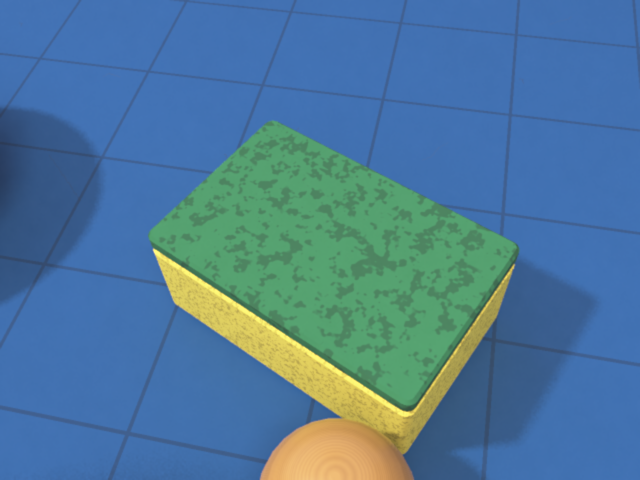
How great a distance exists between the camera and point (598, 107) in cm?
27.6

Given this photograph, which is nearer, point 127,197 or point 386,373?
point 386,373

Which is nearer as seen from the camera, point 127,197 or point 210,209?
point 210,209

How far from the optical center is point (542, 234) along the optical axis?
0.240 m

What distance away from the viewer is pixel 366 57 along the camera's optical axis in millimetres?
300

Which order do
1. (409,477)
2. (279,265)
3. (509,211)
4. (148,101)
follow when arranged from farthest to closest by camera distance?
(148,101) > (509,211) > (279,265) > (409,477)

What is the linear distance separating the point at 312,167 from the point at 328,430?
0.271 ft

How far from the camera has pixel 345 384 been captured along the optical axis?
0.180m

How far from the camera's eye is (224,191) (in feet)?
0.677

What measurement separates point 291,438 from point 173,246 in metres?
0.064

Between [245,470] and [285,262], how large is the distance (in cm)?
6.1

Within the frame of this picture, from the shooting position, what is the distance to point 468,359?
0.213 m

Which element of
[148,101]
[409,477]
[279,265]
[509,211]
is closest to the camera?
[409,477]

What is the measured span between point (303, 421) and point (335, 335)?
0.133 ft

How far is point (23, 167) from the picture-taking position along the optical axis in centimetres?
26.8

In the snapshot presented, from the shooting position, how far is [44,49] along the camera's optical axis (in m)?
0.310

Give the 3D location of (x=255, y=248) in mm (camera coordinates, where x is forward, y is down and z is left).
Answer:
(193, 2, 18)

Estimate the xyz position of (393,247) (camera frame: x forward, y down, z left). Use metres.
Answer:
(0.192, 0.002, -0.021)

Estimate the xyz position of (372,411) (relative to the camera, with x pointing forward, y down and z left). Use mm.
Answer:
(182, 46, -14)

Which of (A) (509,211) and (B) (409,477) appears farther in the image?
(A) (509,211)

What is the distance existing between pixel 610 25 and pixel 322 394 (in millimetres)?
220

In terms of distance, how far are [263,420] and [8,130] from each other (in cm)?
16.7

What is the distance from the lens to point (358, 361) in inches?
6.76
